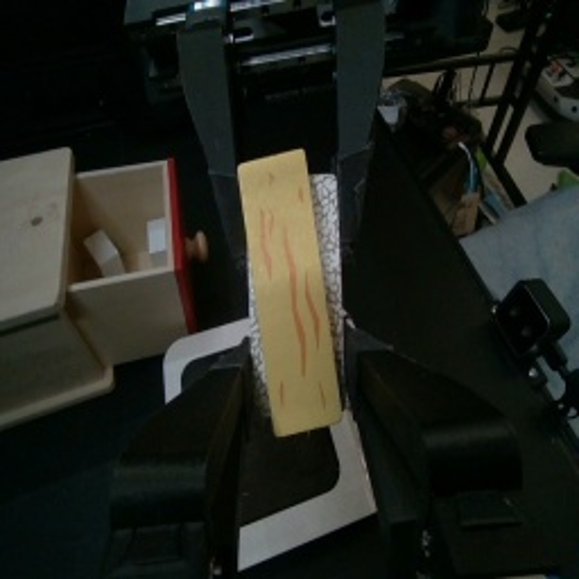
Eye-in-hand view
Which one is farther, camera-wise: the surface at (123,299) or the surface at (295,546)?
The surface at (123,299)
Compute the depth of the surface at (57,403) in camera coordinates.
31.7 cm
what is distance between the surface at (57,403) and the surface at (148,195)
16.9 cm
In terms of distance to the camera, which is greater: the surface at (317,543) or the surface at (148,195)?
The surface at (148,195)
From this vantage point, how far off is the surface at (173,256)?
28.8 cm
